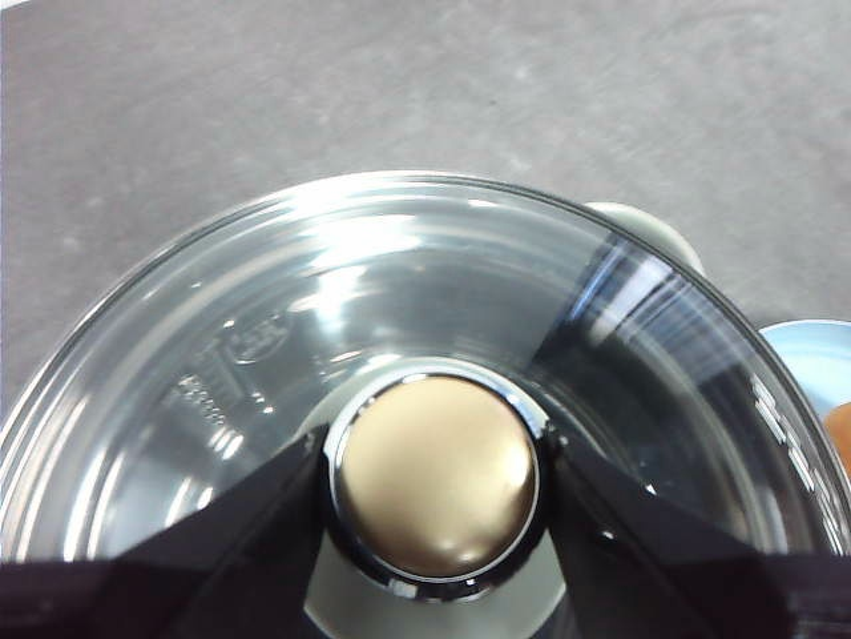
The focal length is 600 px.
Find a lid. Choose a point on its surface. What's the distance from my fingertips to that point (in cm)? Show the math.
Where the fingertips would meet: pixel (435, 442), depth ≈ 13.3 cm
Lid: pixel (341, 280), depth ≈ 19.0 cm
Forward = object depth - fingertip depth = 19.0 - 13.3 = 5.7 cm
Right of the fingertips ≈ -3.0 cm
Down from the fingertips ≈ -4.0 cm
Distance = √(forward² + right² + down²) = √(5.7² + (-3.0)² + (-4.0)²) = 7.6 cm
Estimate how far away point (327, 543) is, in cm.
11.8
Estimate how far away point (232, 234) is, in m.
0.180
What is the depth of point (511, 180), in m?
0.414
